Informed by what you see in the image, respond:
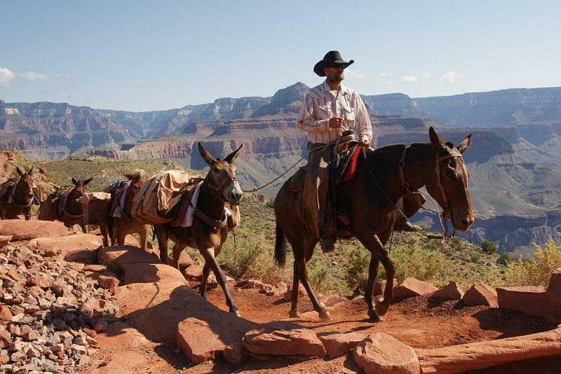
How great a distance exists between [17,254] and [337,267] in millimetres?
14686

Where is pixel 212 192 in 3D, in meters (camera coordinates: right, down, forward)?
(-1.15, 0.09, 7.60)

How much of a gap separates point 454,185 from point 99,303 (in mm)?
4990

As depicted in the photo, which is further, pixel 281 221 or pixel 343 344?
pixel 281 221

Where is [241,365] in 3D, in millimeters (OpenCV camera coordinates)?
(-418, 1916, 4840)

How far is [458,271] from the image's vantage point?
22969 mm

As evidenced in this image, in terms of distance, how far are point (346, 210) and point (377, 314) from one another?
1621 mm

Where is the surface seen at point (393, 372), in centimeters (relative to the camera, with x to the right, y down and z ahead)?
(100, 165, 401)

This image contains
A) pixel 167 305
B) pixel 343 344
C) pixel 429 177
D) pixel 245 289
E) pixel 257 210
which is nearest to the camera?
pixel 343 344

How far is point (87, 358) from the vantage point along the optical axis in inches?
198

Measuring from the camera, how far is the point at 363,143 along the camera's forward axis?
6602 mm

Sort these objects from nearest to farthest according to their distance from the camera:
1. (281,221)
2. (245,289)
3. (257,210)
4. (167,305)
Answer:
(167,305)
(281,221)
(245,289)
(257,210)

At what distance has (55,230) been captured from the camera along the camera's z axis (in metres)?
10.5

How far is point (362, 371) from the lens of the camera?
4.19 meters

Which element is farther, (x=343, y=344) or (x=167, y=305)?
(x=167, y=305)

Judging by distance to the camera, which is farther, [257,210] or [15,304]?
[257,210]

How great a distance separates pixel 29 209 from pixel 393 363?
14994 mm

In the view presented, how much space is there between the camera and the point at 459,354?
425 centimetres

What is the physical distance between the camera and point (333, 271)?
749 inches

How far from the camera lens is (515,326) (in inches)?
215

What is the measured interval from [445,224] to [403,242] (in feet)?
62.5

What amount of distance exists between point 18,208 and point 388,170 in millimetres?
13963

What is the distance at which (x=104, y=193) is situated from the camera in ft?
38.7
